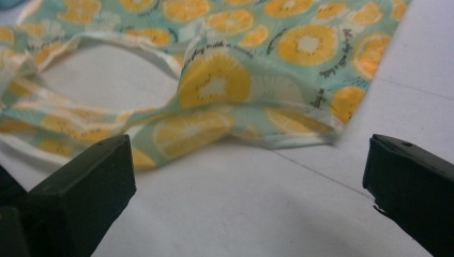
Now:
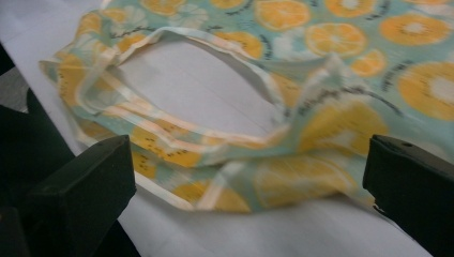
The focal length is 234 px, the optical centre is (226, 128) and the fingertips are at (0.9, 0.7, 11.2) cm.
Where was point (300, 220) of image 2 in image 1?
[199, 164]
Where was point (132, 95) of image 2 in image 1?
[49, 94]
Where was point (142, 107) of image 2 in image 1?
[59, 102]
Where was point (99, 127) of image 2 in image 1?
[13, 123]
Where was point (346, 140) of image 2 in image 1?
[221, 88]
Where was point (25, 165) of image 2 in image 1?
out of view
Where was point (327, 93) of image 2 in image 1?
[196, 52]
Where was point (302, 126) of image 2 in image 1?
[180, 82]
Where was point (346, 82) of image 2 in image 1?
[211, 40]
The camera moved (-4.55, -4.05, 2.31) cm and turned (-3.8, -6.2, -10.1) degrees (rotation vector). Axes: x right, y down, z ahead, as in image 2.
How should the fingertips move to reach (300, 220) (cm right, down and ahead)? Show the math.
Match in image 1: (199, 164)
Lens distortion: small
Without the rotation = (199, 164) rotated by (3.8, 6.2, 10.1) degrees = (220, 145)
Disparity in x = 220 − 300 = -80 px
Pixels from centre = 220 − 226 = -6 px
Depth = (focal length × move right − pixels from centre × move ahead) / disparity = (234 × (-4.55) − (-6) × 2.31) / (-80) = (-1064.7 − (-13.86)) / (-80) = -1050.84 / (-80) = 13.1 cm
Right of the camera = (x − centre x) × depth / focal length = (300 − 226) × 13.1 / 234 = 4.1 cm
Down from the camera = (y − centre y) × depth / focal length = (220 − 128) × 13.1 / 234 = 5.2 cm
From the fingertips = (right, down, depth) − fingertips = (4.1, 5.2, 13.1) − (0.9, 0.7, 11.2) = (3.2, 4.5, 1.9) cm
Between the fingers? no
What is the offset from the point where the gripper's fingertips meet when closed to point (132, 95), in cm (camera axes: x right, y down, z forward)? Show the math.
Match in image 1: (49, 94)
Lens distortion: small
Without the rotation = (49, 94) rotated by (3.8, 6.2, 10.1) degrees = (93, 54)
Disparity in y = 54 − 95 = -41 px
Pixels from centre = 54 − 128 = -74 px
Depth = (focal length × move down − pixels from centre × move ahead) / disparity = (234 × (-4.05) − (-74) × 2.31) / (-41) = (-947.7 − (-170.94)) / (-41) = -776.76 / (-41) = 18.9 cm
Right of the camera = (x − centre x) × depth / focal length = (132 − 226) × 18.9 / 234 = -7.6 cm
Down from the camera = (y − centre y) × depth / focal length = (95 − 128) × 18.9 / 234 = -2.7 cm
From the fingertips = (right, down, depth) − fingertips = (-7.6, -2.7, 18.9) − (0.9, 0.7, 11.2) = (-8.5, -3.4, 7.7) cm
Between the fingers? no
